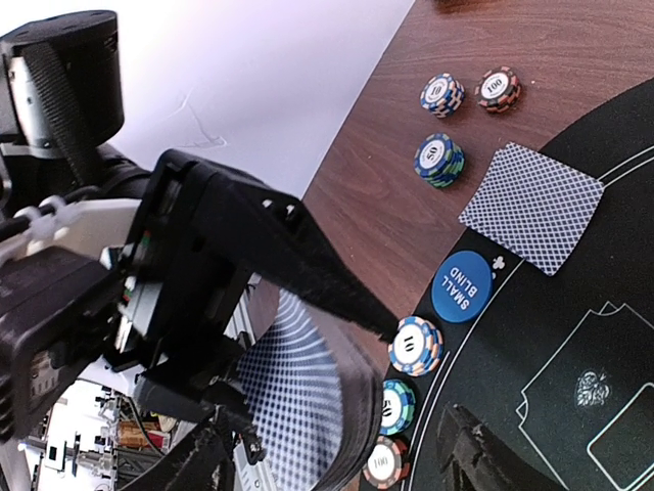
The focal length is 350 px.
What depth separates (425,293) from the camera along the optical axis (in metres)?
0.25

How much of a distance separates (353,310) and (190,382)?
0.08m

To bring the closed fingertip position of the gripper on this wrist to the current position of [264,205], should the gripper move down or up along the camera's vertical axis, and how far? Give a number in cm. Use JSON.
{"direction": "up", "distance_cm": 6.7}

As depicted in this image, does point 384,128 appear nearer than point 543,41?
No

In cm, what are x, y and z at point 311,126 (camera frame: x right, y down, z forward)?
(-3.1, -17.5, 50.2)

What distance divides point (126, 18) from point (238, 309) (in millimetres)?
483

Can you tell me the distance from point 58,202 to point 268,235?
0.07m

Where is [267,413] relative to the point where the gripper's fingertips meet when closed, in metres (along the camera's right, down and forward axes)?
(-0.026, 0.009, 0.025)

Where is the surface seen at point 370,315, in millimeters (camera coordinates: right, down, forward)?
(13, 25, 117)

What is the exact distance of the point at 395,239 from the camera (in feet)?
0.98

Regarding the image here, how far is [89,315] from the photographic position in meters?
0.07

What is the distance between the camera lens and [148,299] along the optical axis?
0.11m

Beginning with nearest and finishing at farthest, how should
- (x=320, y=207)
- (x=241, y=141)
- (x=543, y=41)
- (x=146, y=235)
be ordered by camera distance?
(x=146, y=235), (x=543, y=41), (x=320, y=207), (x=241, y=141)

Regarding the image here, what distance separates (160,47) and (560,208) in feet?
1.62

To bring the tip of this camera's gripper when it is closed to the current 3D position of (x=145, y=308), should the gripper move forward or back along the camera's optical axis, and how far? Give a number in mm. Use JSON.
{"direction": "forward", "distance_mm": 22}

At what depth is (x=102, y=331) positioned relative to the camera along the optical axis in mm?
80

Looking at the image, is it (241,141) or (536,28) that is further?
(241,141)

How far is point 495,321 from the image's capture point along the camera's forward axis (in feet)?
0.63

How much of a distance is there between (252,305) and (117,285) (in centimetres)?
45.1

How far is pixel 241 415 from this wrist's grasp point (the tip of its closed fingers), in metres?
0.05

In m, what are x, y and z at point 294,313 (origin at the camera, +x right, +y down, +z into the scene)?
(-0.013, 0.024, 0.118)

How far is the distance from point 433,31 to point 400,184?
8.26 inches

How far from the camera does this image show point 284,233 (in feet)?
0.37

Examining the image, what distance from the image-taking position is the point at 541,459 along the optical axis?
13.4cm

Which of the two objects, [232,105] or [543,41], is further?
[232,105]

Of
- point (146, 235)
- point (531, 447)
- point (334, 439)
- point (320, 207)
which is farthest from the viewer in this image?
point (320, 207)

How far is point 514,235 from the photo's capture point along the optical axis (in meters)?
0.20
